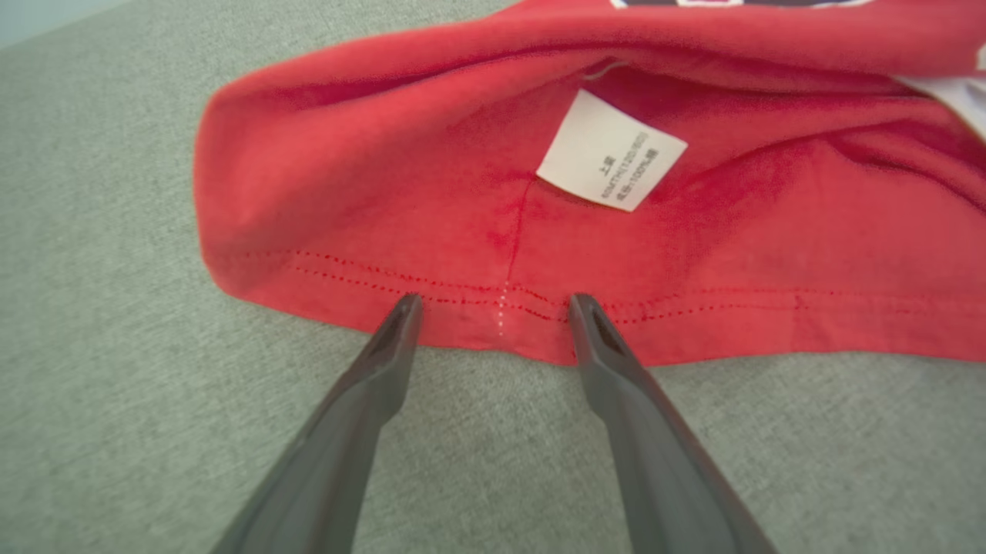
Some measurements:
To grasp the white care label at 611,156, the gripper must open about 29mm.
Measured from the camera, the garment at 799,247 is 96mm away.
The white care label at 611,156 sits 96mm from the camera.
